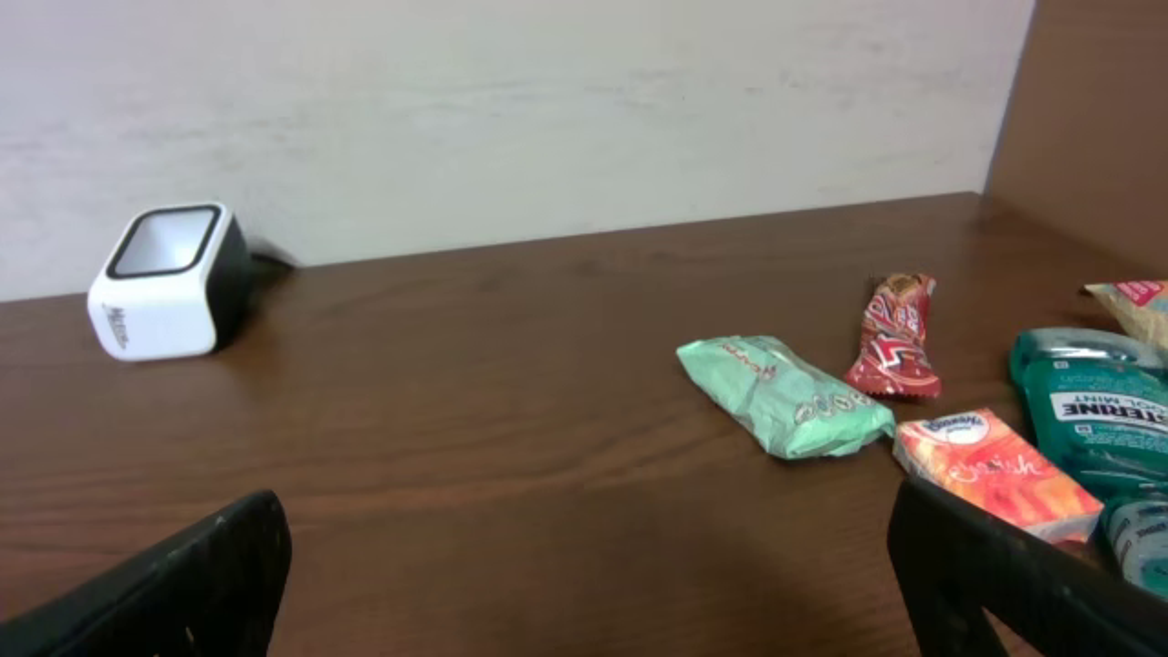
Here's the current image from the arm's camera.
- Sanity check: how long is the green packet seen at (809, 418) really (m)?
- About 0.117 meters.
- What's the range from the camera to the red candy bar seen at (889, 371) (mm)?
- About 355 millimeters.
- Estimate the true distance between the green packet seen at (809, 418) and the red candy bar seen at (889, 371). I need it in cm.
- About 8.2 centimeters.
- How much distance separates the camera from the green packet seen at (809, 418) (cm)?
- About 31.1 centimeters.
